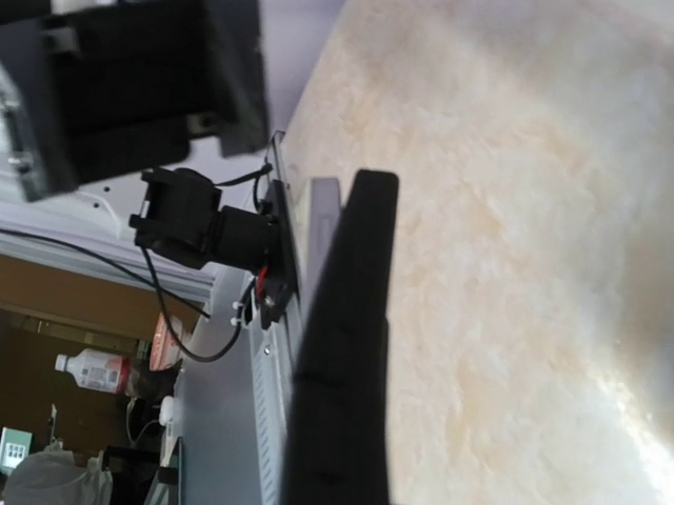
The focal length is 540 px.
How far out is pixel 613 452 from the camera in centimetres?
16.0

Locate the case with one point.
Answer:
(323, 214)

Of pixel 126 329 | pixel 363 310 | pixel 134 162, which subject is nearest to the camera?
pixel 363 310

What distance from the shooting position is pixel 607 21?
20.8 centimetres

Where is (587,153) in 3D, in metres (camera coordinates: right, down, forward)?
(0.104, -0.041, 0.206)

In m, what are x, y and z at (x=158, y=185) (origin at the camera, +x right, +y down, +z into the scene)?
(-0.164, -0.064, 0.494)

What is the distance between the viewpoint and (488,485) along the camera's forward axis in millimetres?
209

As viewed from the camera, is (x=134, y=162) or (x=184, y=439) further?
(x=184, y=439)

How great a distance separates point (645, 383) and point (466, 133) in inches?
7.03

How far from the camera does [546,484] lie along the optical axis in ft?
0.598

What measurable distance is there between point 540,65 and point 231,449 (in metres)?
0.476

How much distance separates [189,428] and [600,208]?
721 mm

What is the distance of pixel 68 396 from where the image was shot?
4.400 metres

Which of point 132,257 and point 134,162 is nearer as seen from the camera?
point 134,162

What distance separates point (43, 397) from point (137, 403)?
164.6 cm

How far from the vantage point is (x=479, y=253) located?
0.846ft

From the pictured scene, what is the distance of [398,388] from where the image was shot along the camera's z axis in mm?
293

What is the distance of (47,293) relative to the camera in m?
1.565
